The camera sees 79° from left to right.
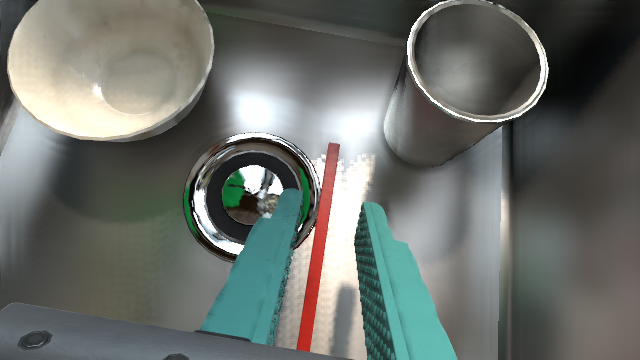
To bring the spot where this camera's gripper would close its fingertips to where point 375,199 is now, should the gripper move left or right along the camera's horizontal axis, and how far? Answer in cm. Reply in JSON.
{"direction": "right", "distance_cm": 3.3}

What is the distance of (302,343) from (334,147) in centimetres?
12.6

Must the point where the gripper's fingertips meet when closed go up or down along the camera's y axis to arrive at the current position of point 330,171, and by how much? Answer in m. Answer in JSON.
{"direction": "up", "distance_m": 0.025}

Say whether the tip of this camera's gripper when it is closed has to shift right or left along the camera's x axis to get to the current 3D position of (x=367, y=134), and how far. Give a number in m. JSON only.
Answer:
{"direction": "right", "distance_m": 0.029}

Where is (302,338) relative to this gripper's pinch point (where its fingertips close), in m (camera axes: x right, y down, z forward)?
(-0.015, 0.074, 0.022)

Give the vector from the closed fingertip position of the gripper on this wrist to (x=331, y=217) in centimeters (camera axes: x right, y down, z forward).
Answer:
(0.3, 0.5, 5.1)

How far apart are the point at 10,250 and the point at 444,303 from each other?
272 mm

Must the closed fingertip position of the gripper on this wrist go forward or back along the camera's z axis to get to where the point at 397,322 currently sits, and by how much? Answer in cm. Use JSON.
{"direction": "back", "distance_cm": 10.0}

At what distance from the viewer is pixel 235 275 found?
0.378 feet

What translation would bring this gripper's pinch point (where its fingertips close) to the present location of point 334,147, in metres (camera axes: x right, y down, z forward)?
(0.005, -0.042, 0.059)

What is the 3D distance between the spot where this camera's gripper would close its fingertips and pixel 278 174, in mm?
70

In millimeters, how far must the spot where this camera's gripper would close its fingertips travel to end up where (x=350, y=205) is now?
57

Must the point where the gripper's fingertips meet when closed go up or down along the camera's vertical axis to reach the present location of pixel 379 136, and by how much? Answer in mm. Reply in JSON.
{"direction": "up", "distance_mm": 51}

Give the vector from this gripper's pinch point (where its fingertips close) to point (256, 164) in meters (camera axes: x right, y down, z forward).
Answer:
(-0.048, -0.030, 0.058)

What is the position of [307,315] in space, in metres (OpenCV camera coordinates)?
(-0.008, 0.082, 0.234)

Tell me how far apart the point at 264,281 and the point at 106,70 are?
0.224 metres

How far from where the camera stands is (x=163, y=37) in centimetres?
26.6

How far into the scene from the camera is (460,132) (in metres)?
0.204

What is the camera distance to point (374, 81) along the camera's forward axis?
291 millimetres

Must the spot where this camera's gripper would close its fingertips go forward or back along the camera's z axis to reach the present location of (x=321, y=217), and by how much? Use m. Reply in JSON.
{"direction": "forward", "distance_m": 0.045}
